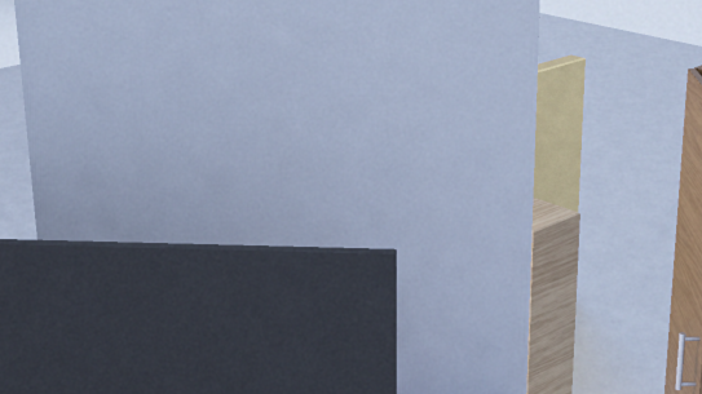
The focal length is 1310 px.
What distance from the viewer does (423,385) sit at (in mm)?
1252

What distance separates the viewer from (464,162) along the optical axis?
1181mm

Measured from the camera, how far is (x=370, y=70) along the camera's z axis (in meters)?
1.129

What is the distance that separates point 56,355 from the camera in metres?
0.934

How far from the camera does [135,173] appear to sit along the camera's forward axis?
3.644ft

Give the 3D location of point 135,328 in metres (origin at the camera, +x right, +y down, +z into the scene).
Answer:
(-0.150, 0.092, 0.920)

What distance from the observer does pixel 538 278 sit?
115.34 inches

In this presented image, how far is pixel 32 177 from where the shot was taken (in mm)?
1094

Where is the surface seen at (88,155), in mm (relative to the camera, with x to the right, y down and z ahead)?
(-218, -35, 1096)

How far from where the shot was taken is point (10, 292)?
920 millimetres

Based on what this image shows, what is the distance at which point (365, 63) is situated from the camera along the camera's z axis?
112.6cm
